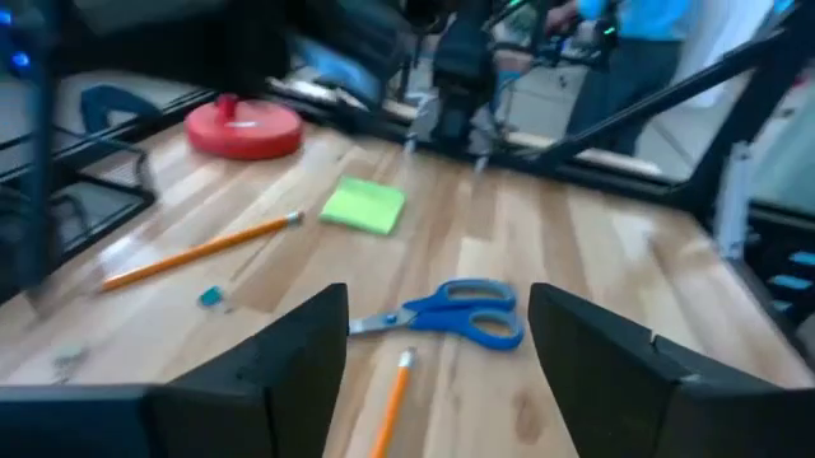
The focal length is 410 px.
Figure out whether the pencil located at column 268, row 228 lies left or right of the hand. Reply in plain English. Relative to the end effector, the pencil located at column 268, row 228 falls on the left.
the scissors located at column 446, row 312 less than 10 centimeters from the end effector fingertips no
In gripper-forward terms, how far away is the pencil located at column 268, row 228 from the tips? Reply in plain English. The forward offset of the pencil located at column 268, row 228 from the gripper's fingertips along the approach axis is 279 millimeters.
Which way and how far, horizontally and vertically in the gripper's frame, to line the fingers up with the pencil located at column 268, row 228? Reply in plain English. In the tool frame, pointing the fingers straight at the pencil located at column 268, row 228 calls for a shift of 148 millimeters left and 77 millimeters down.
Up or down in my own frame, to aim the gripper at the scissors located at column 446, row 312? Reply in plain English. To aim directly at the scissors located at column 446, row 312, the end effector must shift, in its own frame, down.
